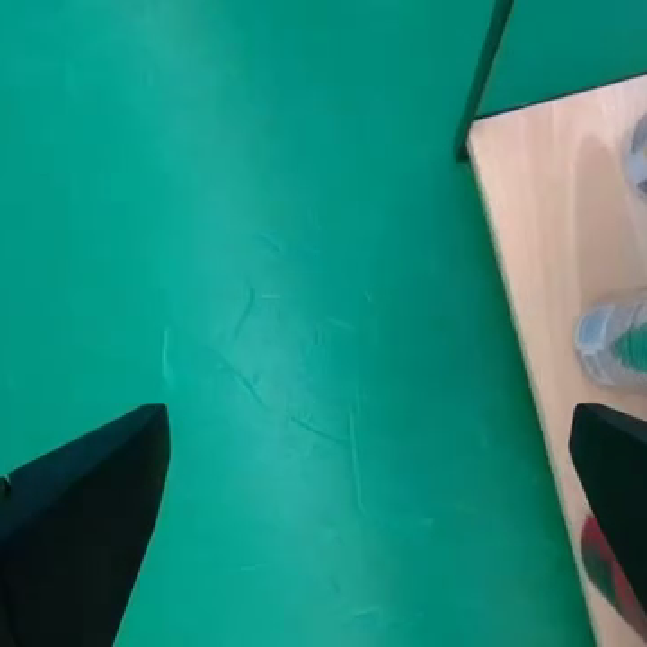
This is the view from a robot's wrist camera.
Query: What is the fingertip distance to the canned beverage located at (597, 559)?
a) 5in
b) 9in
c) 7in
Result: b
